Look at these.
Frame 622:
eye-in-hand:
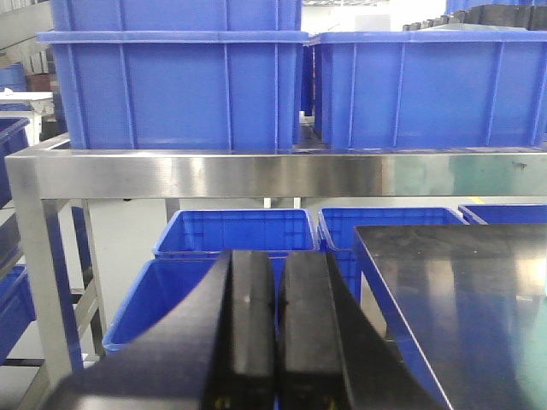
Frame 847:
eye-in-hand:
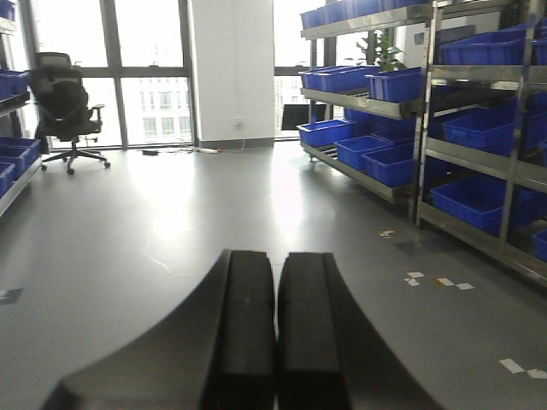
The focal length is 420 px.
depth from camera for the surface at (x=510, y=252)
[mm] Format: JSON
{"estimate_mm": 1915}

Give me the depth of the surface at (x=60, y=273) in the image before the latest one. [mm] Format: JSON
{"estimate_mm": 598}

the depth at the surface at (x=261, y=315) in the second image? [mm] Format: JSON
{"estimate_mm": 86}

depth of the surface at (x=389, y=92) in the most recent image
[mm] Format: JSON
{"estimate_mm": 2567}

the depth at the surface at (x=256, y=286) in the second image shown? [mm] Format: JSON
{"estimate_mm": 95}

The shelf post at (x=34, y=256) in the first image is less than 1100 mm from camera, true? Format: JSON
{"estimate": true}

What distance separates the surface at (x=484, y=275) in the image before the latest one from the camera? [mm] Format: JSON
{"estimate_mm": 466}

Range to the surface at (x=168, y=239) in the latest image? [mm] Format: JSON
{"estimate_mm": 2431}

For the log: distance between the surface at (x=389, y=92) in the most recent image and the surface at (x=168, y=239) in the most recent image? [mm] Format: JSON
{"estimate_mm": 1574}

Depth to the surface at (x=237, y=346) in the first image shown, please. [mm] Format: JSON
{"estimate_mm": 86}

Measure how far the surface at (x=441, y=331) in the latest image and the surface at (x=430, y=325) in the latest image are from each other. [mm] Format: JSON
{"estimate_mm": 47}

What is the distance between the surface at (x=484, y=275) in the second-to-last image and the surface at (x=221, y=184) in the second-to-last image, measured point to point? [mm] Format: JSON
{"estimate_mm": 330}

